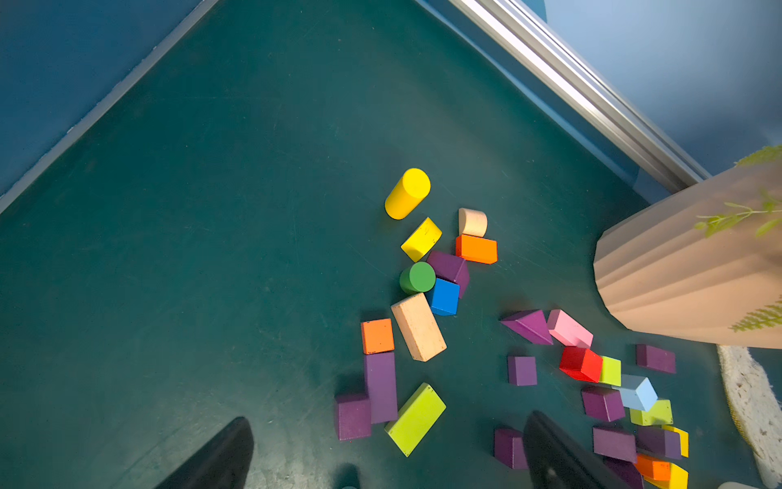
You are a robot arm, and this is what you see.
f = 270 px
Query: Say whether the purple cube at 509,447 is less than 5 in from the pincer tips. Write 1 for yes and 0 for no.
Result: 0
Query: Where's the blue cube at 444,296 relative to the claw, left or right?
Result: Right
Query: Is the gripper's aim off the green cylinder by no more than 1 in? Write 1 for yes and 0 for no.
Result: 0
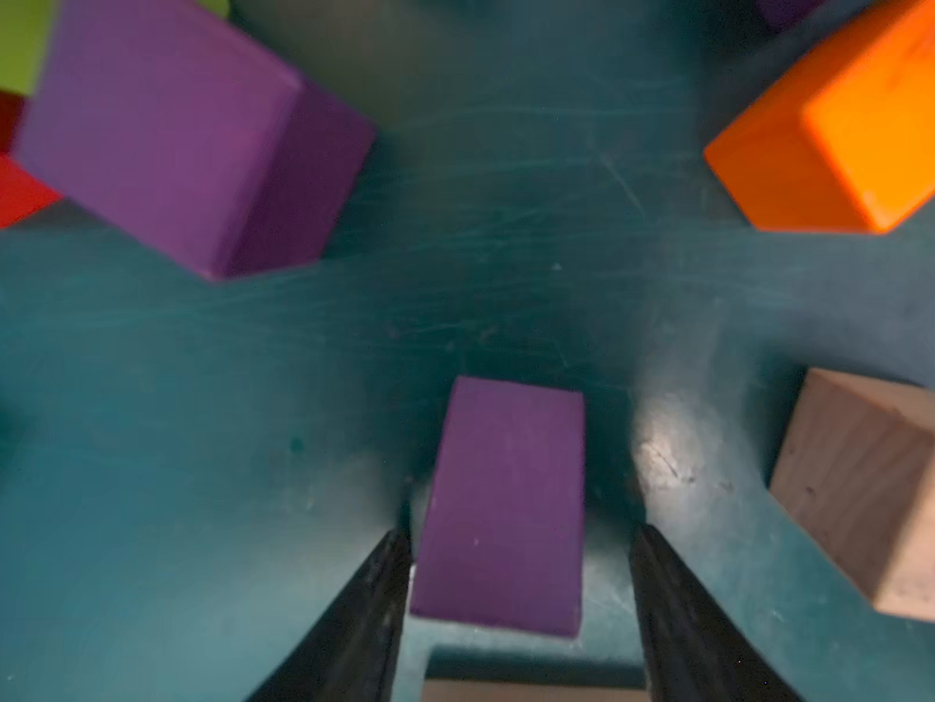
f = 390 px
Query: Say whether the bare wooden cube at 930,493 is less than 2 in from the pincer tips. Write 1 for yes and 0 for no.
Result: 0
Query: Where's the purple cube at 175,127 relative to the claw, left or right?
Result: Left
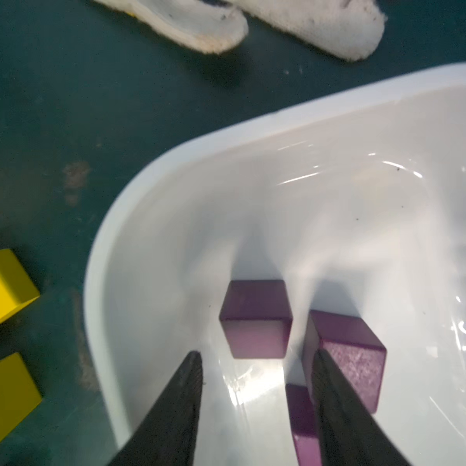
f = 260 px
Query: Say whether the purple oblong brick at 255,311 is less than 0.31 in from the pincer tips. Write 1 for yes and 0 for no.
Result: 0
